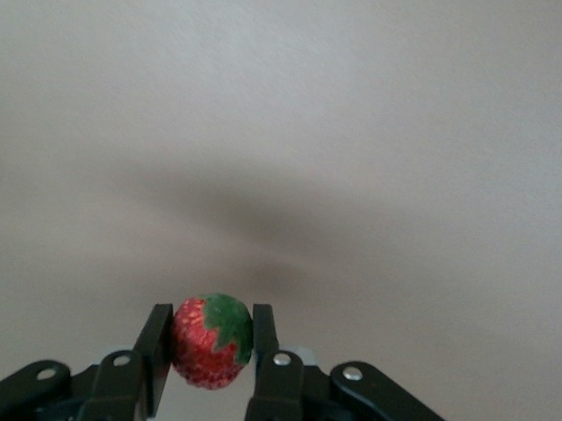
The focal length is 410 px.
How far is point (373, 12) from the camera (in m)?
0.28
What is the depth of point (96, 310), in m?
0.32
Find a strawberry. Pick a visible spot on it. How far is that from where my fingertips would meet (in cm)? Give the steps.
Where the fingertips would meet: pixel (211, 327), depth ≈ 16.4 cm
Strawberry: pixel (209, 340), depth ≈ 14.0 cm
Forward = object depth − fingertip depth = 14.0 − 16.4 = -2.4 cm
Right of the fingertips ≈ 0.1 cm
Down from the fingertips ≈ -0.5 cm
Total distance = √(forward² + right² + down²) = √((-2.4)² + 0.1² + (-0.5)²) = 2.5 cm
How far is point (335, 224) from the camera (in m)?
0.30
